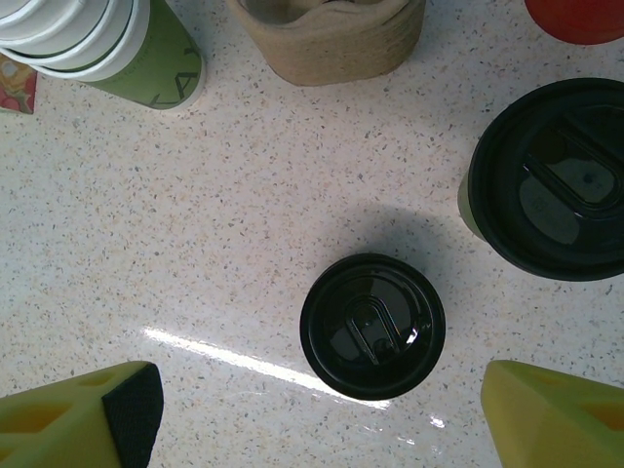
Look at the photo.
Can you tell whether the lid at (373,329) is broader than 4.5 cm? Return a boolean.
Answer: True
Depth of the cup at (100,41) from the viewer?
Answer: 19.3 cm
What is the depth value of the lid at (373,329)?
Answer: 25.1 cm
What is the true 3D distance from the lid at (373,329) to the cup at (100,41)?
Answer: 22.6 cm
